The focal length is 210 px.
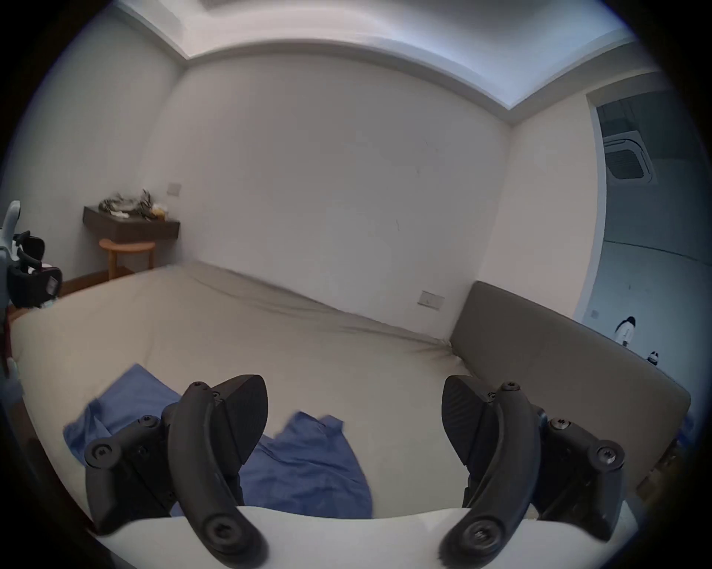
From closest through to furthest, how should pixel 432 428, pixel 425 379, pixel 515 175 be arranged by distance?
pixel 432 428
pixel 425 379
pixel 515 175

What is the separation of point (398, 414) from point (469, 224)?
126.9 centimetres

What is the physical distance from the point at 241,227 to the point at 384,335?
1.187 metres

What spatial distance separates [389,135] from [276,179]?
80.6cm

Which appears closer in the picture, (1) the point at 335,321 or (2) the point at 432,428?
(2) the point at 432,428

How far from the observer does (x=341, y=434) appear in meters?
0.465

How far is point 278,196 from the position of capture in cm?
124.3

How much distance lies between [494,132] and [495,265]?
42.87 inches

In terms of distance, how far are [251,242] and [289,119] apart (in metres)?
0.913

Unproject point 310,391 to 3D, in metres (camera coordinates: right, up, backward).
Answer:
(-0.146, -0.342, -0.610)

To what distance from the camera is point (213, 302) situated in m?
0.880

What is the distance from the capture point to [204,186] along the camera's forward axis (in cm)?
120.2

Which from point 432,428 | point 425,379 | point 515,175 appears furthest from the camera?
point 515,175

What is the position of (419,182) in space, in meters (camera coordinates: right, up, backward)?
(0.415, 0.670, -1.233)

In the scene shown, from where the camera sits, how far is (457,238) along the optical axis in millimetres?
1312

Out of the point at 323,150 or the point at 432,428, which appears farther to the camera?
the point at 323,150

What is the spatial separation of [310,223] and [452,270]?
1001 millimetres

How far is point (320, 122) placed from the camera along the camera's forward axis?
1.130 m

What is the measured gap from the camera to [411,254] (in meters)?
1.335

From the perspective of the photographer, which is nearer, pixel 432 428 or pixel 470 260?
pixel 432 428

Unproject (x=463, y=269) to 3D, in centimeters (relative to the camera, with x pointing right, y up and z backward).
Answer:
(75.7, 10.6, -135.7)

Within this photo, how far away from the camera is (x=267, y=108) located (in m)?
1.084

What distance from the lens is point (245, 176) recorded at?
1.203m
